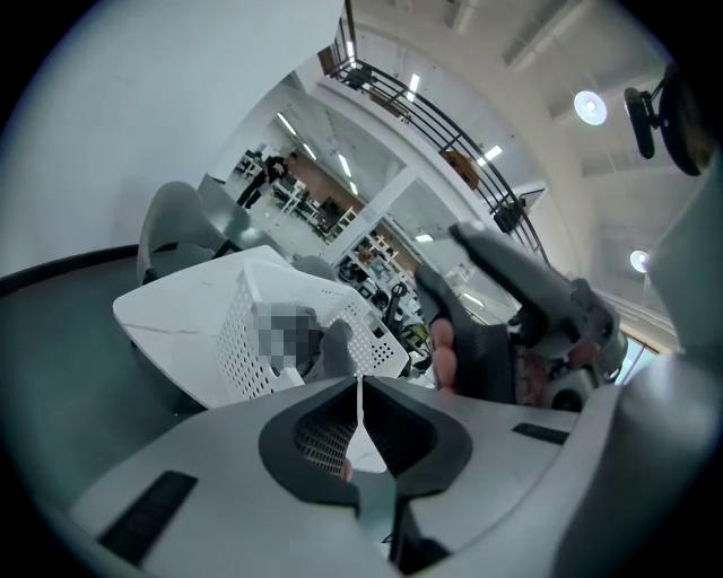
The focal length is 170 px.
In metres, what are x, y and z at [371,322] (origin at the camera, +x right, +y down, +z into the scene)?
(0.033, 0.097, 0.510)

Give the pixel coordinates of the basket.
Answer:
[242, 338]

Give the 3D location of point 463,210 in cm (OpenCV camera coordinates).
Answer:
(166.7, -129.0, 236.3)

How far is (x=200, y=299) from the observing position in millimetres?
324

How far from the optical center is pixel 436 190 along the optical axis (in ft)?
7.638

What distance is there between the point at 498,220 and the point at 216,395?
397.2cm

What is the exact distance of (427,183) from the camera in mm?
2317

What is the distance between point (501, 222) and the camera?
256.5 centimetres

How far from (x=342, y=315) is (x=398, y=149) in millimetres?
2927

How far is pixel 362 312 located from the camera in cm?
52.0

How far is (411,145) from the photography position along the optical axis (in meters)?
2.135

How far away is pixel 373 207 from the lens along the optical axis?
2.474 metres

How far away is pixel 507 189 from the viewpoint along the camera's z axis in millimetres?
2320
